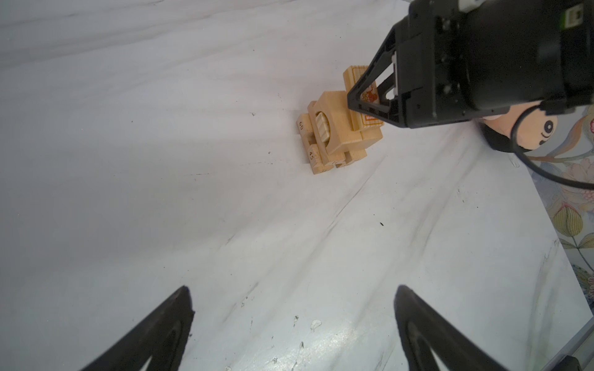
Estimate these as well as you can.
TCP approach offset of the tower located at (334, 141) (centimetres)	15.4
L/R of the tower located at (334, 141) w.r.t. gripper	right
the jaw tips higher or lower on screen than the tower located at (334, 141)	lower
